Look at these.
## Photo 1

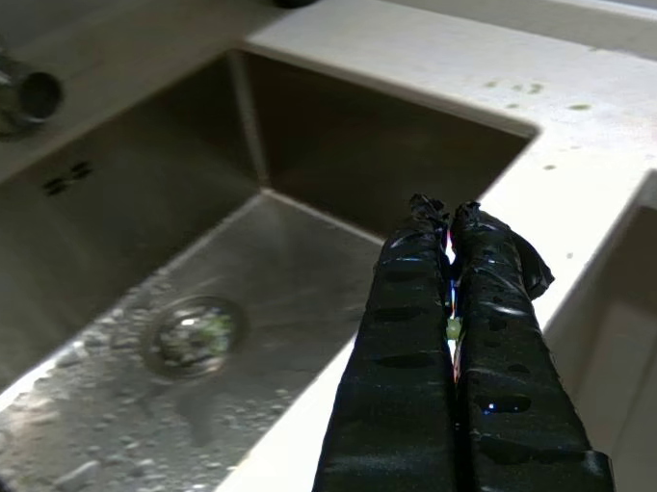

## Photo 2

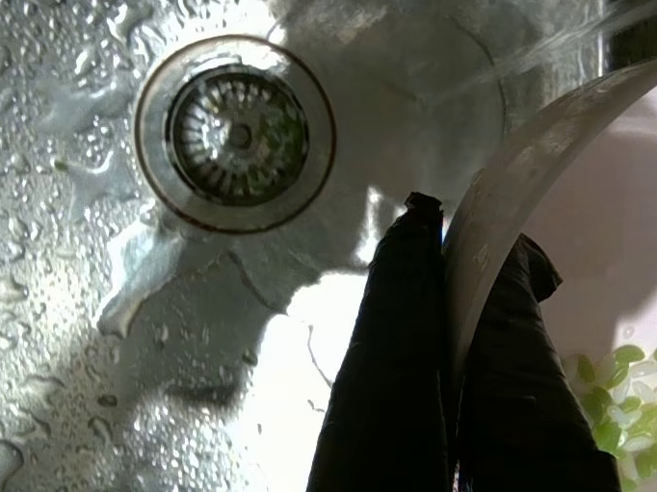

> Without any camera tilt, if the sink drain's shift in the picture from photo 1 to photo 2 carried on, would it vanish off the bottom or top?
Top
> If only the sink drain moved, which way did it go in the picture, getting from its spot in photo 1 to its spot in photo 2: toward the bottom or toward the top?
Toward the top
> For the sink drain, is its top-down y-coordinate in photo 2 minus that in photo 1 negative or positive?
Negative
